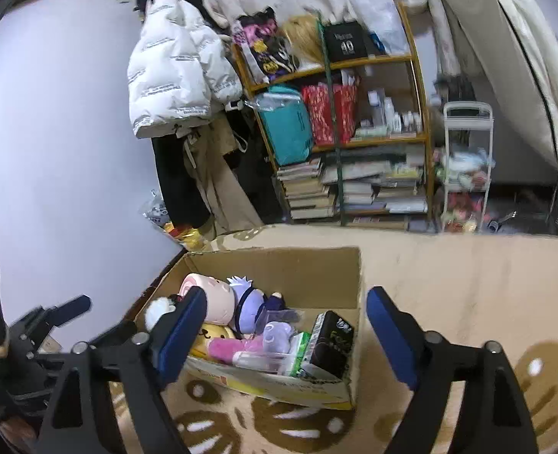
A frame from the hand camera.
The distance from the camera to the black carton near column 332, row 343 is 18.3 centimetres.
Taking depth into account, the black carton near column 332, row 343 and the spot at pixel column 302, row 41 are 97.6 centimetres apart.
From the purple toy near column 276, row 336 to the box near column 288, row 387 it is 6.0 centimetres.
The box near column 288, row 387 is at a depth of 15.5 centimetres.
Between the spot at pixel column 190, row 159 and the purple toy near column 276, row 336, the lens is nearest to the purple toy near column 276, row 336.
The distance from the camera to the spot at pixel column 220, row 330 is 27.2 centimetres.
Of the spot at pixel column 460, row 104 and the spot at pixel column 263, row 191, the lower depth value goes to the spot at pixel column 460, row 104.
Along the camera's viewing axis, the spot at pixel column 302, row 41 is 70.9 centimetres out.
